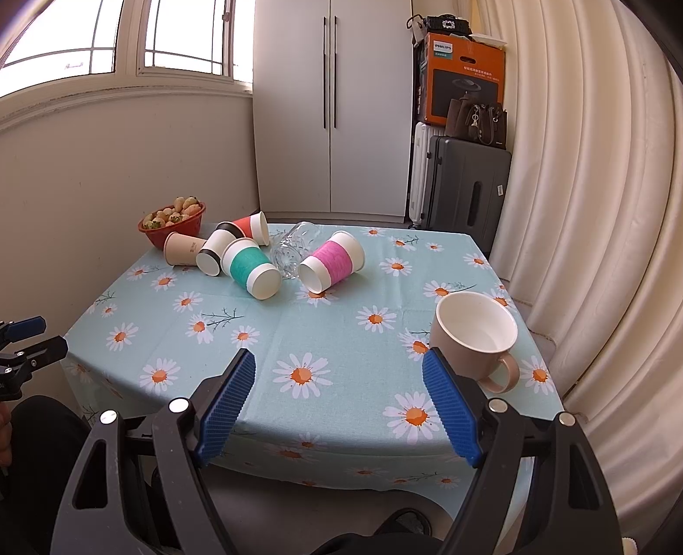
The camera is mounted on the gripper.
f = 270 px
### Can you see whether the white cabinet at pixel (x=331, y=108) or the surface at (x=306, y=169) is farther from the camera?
the surface at (x=306, y=169)

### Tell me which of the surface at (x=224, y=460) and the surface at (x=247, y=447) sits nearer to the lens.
the surface at (x=247, y=447)

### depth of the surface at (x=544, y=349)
around 83.9 cm

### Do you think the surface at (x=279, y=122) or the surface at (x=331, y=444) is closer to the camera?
the surface at (x=331, y=444)

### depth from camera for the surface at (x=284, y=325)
around 35.9 cm

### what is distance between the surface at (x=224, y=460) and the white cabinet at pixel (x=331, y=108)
around 171.9 cm

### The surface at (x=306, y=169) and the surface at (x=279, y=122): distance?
around 37.1 cm

